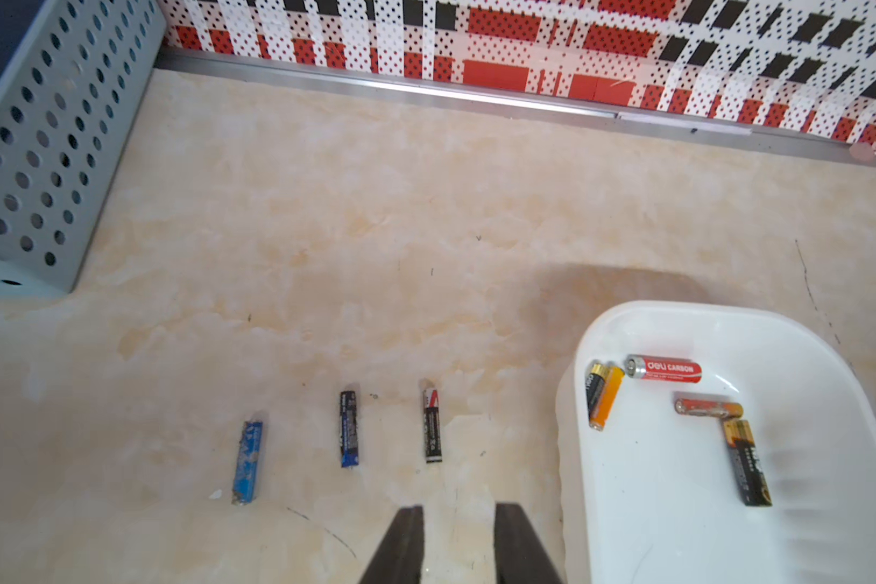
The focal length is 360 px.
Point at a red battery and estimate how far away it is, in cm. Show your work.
Position in the image: (661, 368)
Opposite edges: (624, 365), (701, 372)
Apparent size = sqrt((701 - 624)^2 + (372 - 365)^2) = 77 px
Real size ≈ 5.1 cm
Depth = focal length * real size / apparent size = 360 * 5.1 / 77 = 23.8 cm
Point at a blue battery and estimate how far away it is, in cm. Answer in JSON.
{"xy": [245, 478], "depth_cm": 20.6}
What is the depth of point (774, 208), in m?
0.344
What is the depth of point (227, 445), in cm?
22.0
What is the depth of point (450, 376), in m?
0.250
